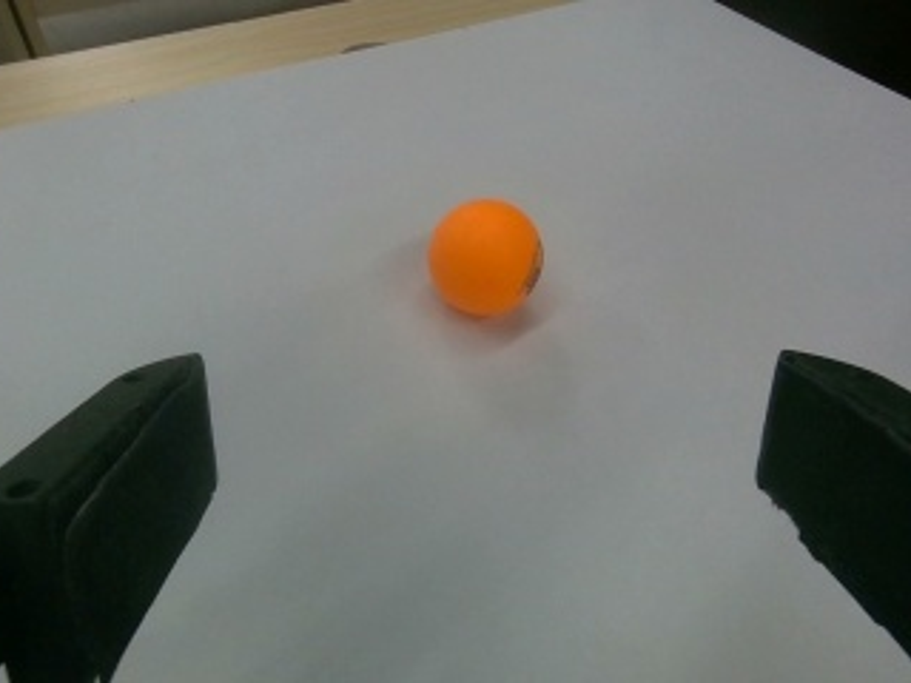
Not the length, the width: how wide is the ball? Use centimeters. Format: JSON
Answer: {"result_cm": 3.8}
